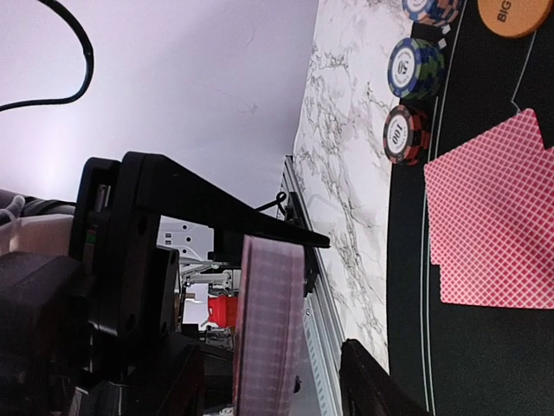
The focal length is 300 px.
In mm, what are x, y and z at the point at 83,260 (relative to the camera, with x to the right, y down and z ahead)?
(-70, 20, 96)

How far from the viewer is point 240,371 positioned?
0.072 metres

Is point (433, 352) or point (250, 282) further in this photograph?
point (433, 352)

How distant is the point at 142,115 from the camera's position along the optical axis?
0.563 metres

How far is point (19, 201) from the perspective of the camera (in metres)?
0.073

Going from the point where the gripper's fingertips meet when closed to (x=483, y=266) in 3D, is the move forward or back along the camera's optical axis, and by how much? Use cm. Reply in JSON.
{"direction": "forward", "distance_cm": 2.5}

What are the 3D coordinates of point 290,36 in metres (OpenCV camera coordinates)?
(0.037, -0.306, 0.482)

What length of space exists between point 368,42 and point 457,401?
0.973 ft

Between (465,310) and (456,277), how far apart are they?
19mm

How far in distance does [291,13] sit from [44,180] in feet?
2.369

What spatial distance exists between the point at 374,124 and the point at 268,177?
455mm

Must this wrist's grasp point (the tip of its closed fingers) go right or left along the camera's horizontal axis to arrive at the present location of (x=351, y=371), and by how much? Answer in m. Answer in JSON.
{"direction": "right", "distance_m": 0.024}

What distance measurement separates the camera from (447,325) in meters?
0.139

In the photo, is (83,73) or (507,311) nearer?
(507,311)

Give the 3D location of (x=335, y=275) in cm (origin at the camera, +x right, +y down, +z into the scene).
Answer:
(7.5, 7.9, 32.9)

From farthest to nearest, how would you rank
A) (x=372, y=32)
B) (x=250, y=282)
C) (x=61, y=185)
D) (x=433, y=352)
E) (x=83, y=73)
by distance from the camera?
(x=61, y=185), (x=83, y=73), (x=372, y=32), (x=433, y=352), (x=250, y=282)

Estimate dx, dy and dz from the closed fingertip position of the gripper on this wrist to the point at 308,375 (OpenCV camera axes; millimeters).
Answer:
(57, 202, 302)

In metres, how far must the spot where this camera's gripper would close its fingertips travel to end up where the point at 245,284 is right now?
0.038

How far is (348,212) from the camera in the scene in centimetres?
30.2

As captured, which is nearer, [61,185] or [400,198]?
[400,198]

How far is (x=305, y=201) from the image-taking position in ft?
1.578

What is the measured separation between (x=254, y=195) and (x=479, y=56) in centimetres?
62.8

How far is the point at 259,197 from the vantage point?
730 mm

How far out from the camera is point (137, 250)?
0.106 meters

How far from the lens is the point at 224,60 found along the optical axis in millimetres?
505

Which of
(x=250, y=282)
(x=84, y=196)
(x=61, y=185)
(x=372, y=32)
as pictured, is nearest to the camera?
(x=250, y=282)

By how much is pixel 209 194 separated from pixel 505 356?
14.8cm
